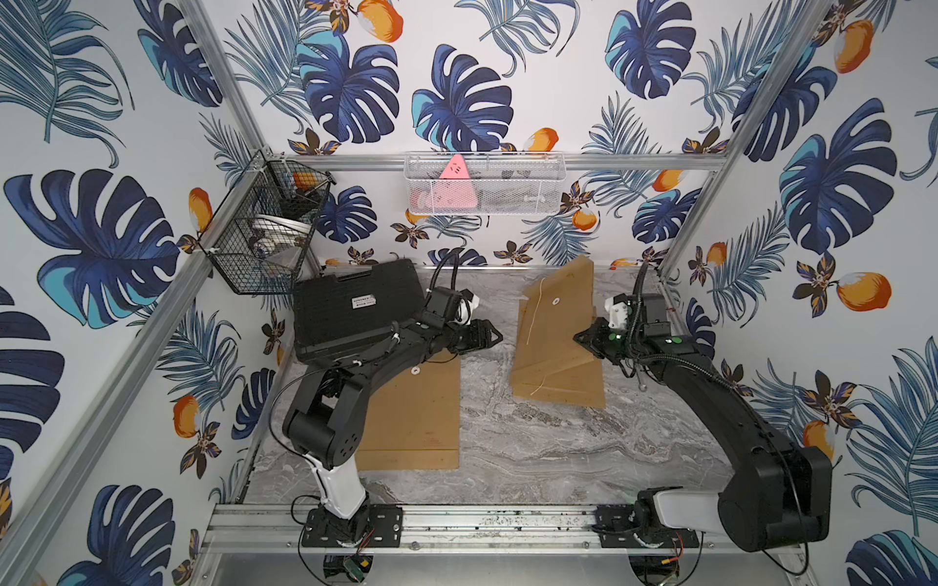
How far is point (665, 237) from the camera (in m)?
1.191
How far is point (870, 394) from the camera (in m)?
0.606
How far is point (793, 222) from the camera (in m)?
0.766
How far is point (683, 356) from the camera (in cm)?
57.6
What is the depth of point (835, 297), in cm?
67.0
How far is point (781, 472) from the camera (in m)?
0.410
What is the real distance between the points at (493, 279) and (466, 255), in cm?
12.5
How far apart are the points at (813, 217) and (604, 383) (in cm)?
55.6
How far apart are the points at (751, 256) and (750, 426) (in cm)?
59.8
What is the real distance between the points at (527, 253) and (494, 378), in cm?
47.9
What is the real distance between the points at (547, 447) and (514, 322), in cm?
37.8
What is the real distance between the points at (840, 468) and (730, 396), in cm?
38.6
